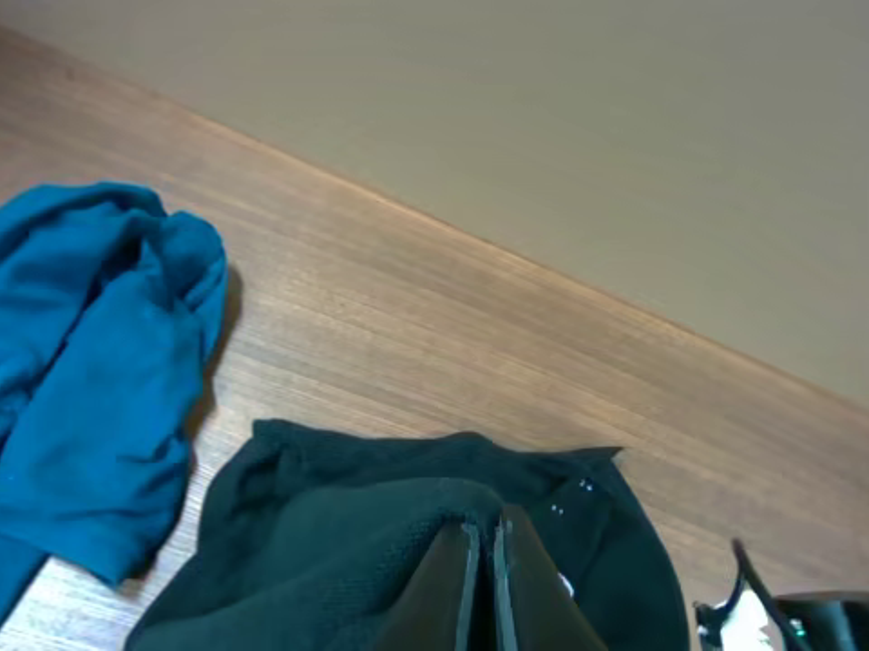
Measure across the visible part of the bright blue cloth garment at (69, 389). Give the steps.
Physical size ≈ 25.2 cm
Endpoints: (69, 188), (69, 561)
Size in the image = 561 − 188 = 373 px
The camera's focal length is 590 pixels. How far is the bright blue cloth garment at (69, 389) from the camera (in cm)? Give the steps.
Depth = focal length × physical size / size in the image = 590 × 25.2 / 373 = 39.9 cm
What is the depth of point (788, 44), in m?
0.434
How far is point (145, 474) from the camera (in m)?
0.401
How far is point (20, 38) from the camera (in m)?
0.622
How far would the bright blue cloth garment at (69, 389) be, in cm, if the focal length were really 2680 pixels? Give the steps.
Depth = focal length × physical size / size in the image = 2680 × 25.2 / 373 = 181.1 cm
